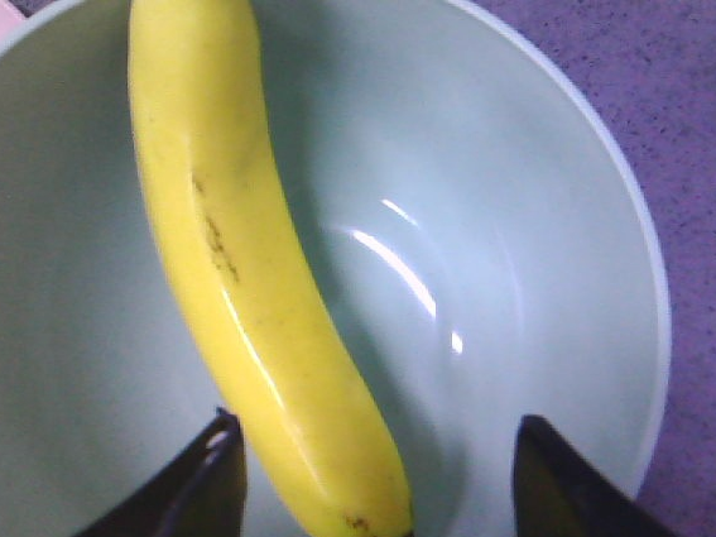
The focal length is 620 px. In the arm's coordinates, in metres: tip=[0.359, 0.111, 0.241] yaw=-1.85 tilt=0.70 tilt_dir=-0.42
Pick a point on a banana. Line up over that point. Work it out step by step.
Banana: pixel (280, 365)
Spot straight below the gripper: (359, 474)
Offset right in the picture ≈ -0.023 m
Offset up in the picture ≈ 0.031 m
Picture right, in the arm's axes = (cos(yaw), sin(yaw)) = (cos(-1.85), sin(-1.85)) = (-0.276, -0.961)
Picture up, in the arm's axes = (-sin(yaw), cos(yaw)) = (0.961, -0.276)
Move = offset right × picture right + offset up × picture up = -0.023 × (-0.276, -0.961) + 0.031 × (0.961, -0.276) = (0.036, 0.014) m
Target = tip + move = (0.359, 0.111) + (0.036, 0.014) = (0.395, 0.125) m
Length of the move = √(0.036² + 0.014²) = 0.039 m
Lined up already (within 0.02 m)? 0.039 ≥ 0.02, so no
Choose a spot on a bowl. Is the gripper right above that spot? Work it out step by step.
Bowl: pixel (474, 224)
Spot straight below the gripper: (359, 474)
Offset right in the picture ≈ 0.044 m
Offset up in the picture ≈ 0.085 m
Picture right, in the arm's axes = (cos(yaw), sin(yaw)) = (cos(-1.85), sin(-1.85)) = (-0.276, -0.961)
Picture up, in the arm's axes = (-sin(yaw), cos(yaw)) = (0.961, -0.276)
Move = offset right × picture right + offset up × picture up = 0.044 × (-0.276, -0.961) + 0.085 × (0.961, -0.276) = (0.070, -0.066) m
Target = tip + move = (0.359, 0.111) + (0.070, -0.066) = (0.429, 0.045) m
Length of the move = √(0.070² + (-0.066)²) = 0.096 m
Lined up (within 0.02 m)? 0.096 ≥ 0.02, so no
